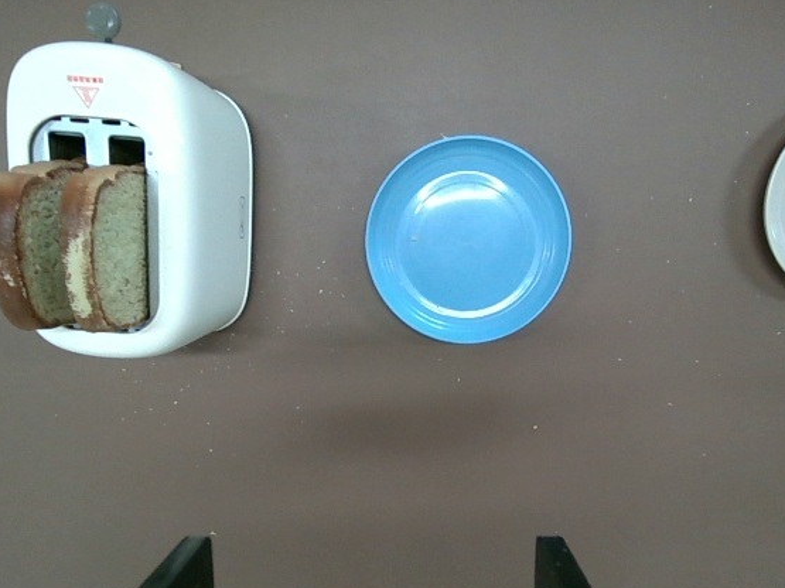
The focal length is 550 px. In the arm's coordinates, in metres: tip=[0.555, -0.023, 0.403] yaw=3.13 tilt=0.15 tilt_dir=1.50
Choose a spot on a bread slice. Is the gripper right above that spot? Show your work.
Bread slice: at (102, 207)
Where the gripper would land: (403, 311)
Error right in the image: about -0.175 m
Error up in the image: about 0.104 m
Image right, in the arm's axes = (cos(yaw), sin(yaw)) = (cos(3.13), sin(3.13)) = (-1.000, 0.012)
Image up, in the arm's axes = (-sin(yaw), cos(yaw)) = (-0.012, -1.000)
Move = error right * image right + error up * image up = -0.175 * (-1.000, 0.012) + 0.104 * (-0.012, -1.000) = (0.174, -0.106) m
Target = tip + move = (0.555, -0.023) + (0.174, -0.106) = (0.729, -0.129) m
Length of the move = sqrt(0.174^2 + (-0.106)^2) = 0.204 m
Lined up (within 0.02 m)? 0.204 >= 0.02, so no
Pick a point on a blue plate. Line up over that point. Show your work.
Blue plate: at (470, 232)
Where the gripper would land: (403, 311)
Error right in the image: about 0.067 m
Error up in the image: about 0.075 m
Image right, in the arm's axes = (cos(yaw), sin(yaw)) = (cos(3.13), sin(3.13)) = (-1.000, 0.012)
Image up, in the arm's axes = (-sin(yaw), cos(yaw)) = (-0.012, -1.000)
Move = error right * image right + error up * image up = 0.067 * (-1.000, 0.012) + 0.075 * (-0.012, -1.000) = (-0.068, -0.074) m
Target = tip + move = (0.555, -0.023) + (-0.068, -0.074) = (0.487, -0.097) m
Length of the move = sqrt((-0.068)^2 + (-0.074)^2) = 0.100 m
Lined up before the move (within 0.02 m)? 0.100 >= 0.02, so no
